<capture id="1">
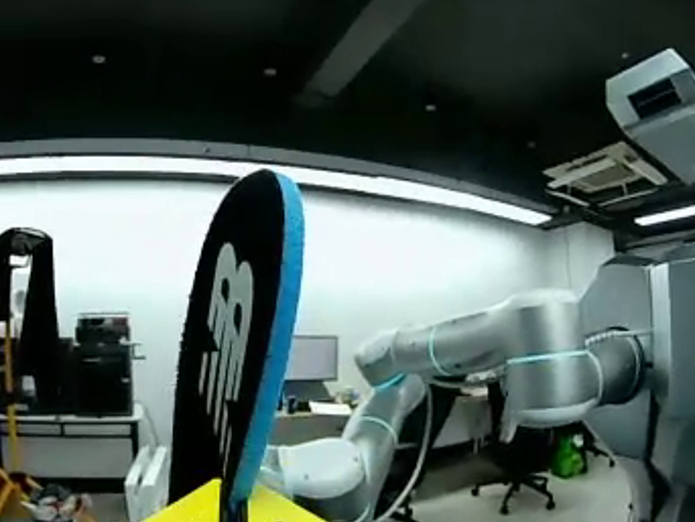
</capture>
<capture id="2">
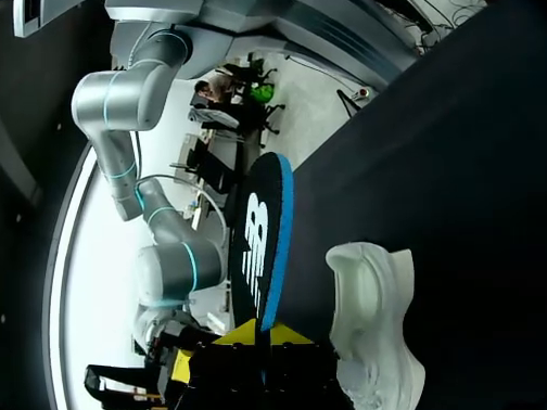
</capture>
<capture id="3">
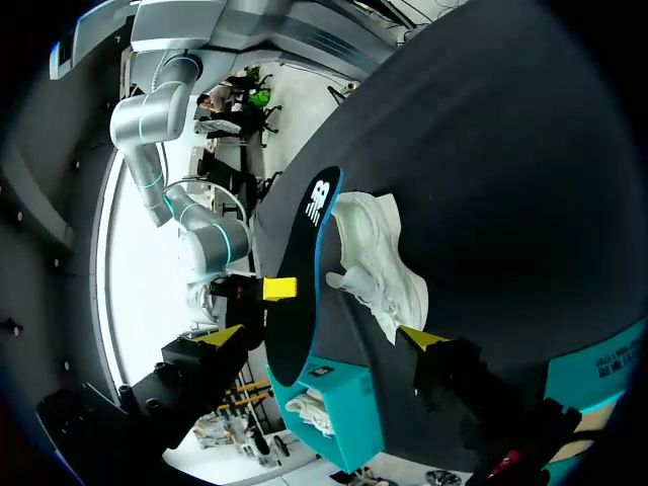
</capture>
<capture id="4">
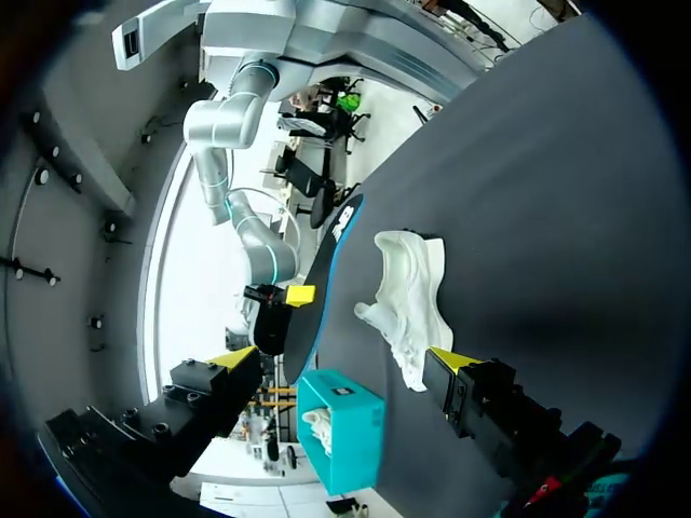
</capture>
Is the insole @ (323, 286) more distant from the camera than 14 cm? Yes.
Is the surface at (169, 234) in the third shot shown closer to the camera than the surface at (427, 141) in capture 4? No.
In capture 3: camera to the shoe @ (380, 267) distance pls 31 cm.
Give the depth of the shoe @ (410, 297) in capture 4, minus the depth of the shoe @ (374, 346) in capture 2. 15 cm.
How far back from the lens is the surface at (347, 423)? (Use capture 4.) 42 cm.
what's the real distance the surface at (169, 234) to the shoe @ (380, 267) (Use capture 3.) 326 cm.
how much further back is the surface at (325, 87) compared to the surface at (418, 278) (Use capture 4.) 256 cm.
